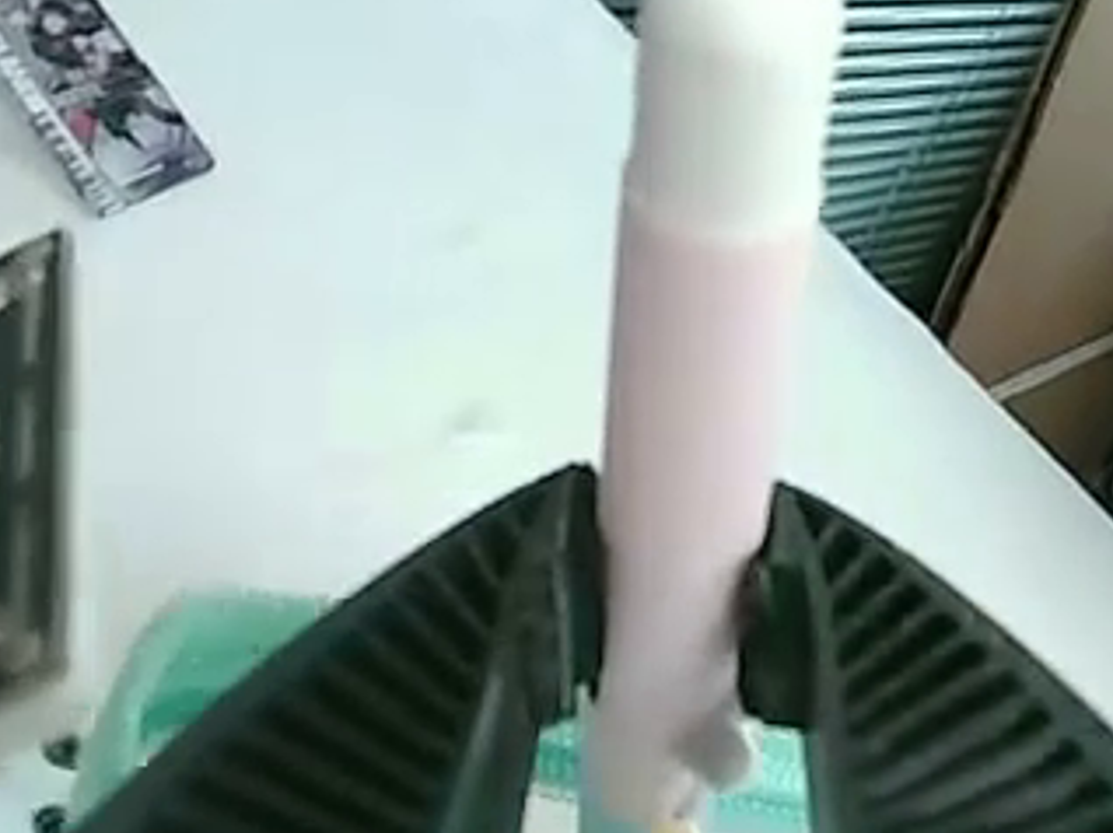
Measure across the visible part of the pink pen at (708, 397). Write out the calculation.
Physical span ≈ 1.4 cm
Opposite edges: (610, 386), (783, 407)
Span in pixels = sqrt((783 - 610)^2 + (407 - 386)^2) = 174 px
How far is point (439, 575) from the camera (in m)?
0.12
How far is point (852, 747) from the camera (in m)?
0.10
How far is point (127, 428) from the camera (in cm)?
42.0
